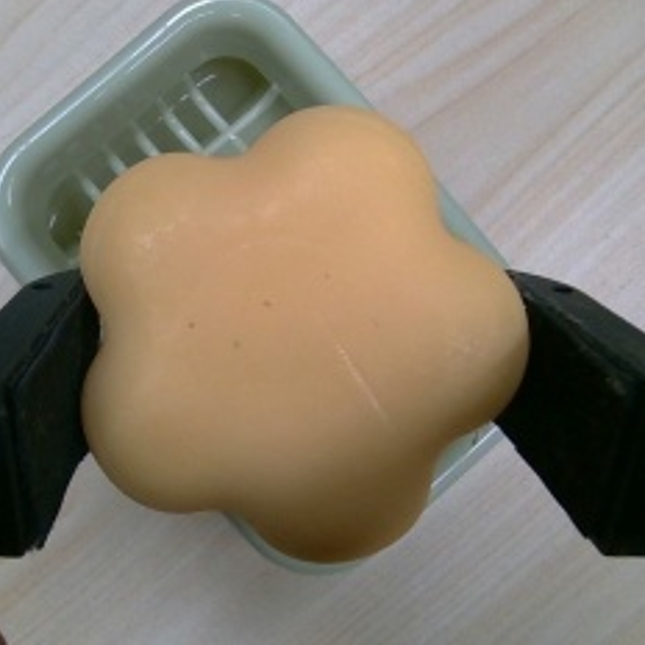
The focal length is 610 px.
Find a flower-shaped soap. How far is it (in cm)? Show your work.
Location: (315, 346)
Opposite edges: (156, 158), (410, 524)
Size in pixels = √((410 − 156)² + (524 − 158)²) = 446 px
True size ≈ 6.1 cm
Distance from the camera = focal length × true size / size in pixels = 610 × 6.1 / 446 = 8.3 cm
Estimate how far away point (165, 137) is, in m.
0.150
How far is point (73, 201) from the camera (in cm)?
14.9
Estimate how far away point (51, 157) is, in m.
0.135
